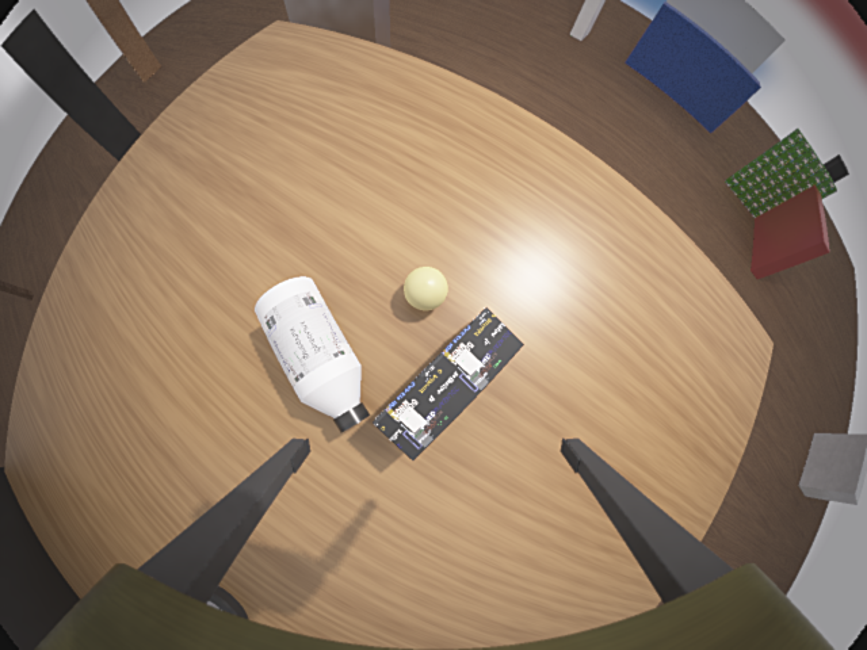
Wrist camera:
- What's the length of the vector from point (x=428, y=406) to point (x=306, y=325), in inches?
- 4 inches
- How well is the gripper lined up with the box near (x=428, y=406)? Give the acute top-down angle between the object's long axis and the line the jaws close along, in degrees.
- 46°
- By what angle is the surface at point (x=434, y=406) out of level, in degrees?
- 0°
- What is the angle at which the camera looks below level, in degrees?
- 80°
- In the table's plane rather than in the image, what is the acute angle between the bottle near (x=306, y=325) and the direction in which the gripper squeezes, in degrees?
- 58°
